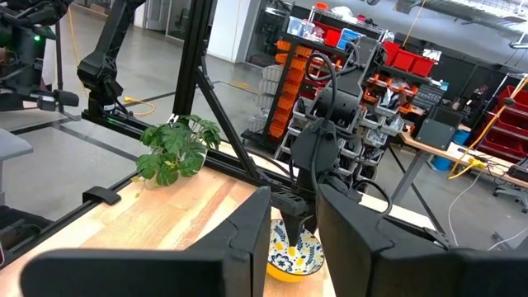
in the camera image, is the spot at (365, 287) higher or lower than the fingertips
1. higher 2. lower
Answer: 2
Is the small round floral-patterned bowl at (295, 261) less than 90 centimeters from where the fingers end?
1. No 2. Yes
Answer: 2
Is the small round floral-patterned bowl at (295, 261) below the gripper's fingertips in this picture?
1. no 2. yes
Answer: 2
